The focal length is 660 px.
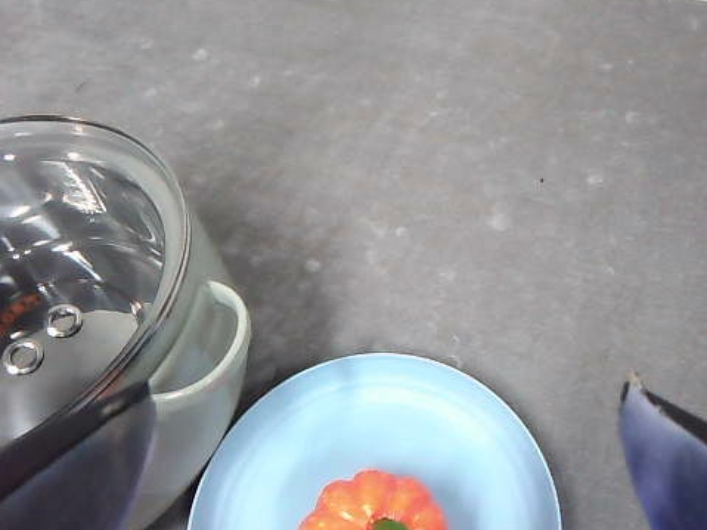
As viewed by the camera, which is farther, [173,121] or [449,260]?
[173,121]

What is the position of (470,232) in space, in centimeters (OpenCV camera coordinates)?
(8.8, -2.5, 49.9)

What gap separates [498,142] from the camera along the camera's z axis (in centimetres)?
55.5

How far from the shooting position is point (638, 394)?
0.121m

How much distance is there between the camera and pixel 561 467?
38.2 cm

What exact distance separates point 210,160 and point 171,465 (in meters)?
0.305

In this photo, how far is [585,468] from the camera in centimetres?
38.0

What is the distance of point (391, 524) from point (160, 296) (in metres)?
0.154

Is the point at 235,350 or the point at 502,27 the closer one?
the point at 235,350

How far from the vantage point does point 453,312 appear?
457mm

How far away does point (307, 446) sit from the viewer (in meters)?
0.406

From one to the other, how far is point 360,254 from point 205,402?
0.621ft

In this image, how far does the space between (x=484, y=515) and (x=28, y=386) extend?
283mm

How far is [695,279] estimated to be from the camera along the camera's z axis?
0.448m

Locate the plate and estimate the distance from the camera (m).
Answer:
[480,434], 0.391 m

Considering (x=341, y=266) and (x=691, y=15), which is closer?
(x=341, y=266)

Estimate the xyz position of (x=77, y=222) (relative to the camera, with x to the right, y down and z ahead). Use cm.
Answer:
(-17.3, -2.7, 43.0)

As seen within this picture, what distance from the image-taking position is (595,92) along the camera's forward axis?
57.9 cm
